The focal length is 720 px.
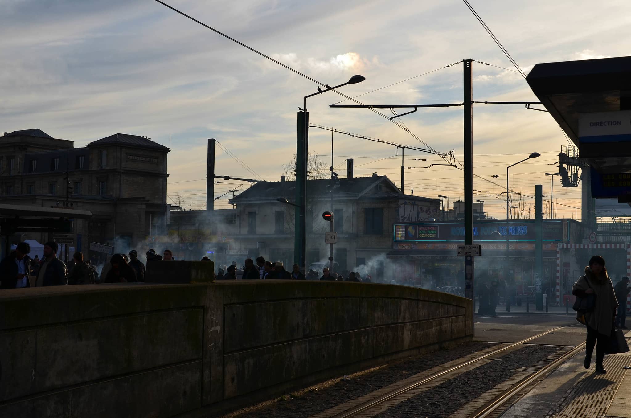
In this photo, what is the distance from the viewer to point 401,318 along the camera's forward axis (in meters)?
11.8

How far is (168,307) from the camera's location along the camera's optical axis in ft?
21.3

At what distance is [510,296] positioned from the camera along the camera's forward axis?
37875mm

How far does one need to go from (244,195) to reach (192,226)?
14180mm

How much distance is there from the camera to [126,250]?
7050 centimetres

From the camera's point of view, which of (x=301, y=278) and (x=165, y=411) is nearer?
(x=165, y=411)

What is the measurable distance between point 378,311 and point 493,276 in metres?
21.4

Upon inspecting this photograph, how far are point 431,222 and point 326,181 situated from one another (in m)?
16.9

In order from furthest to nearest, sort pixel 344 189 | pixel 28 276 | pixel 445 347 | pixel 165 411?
pixel 344 189, pixel 445 347, pixel 28 276, pixel 165 411

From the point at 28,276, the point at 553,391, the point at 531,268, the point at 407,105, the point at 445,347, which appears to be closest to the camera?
the point at 553,391

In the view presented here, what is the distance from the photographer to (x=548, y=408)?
7668 millimetres

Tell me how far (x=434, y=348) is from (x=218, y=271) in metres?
14.2

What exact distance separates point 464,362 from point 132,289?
7366 mm

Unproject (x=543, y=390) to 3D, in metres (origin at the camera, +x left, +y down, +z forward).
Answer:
(-2.85, 2.27, 8.96)

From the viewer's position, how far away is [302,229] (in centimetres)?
2030

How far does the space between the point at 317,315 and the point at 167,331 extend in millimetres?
2997

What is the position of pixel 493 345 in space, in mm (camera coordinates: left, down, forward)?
(-3762, 2880, 15117)

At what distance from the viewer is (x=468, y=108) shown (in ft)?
55.4

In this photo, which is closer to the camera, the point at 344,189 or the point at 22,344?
the point at 22,344

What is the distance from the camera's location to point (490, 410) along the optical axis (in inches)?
301

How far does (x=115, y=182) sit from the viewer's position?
76812 millimetres

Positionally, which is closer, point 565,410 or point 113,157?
point 565,410

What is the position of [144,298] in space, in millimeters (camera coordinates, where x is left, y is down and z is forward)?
(1480, 776, 6184)
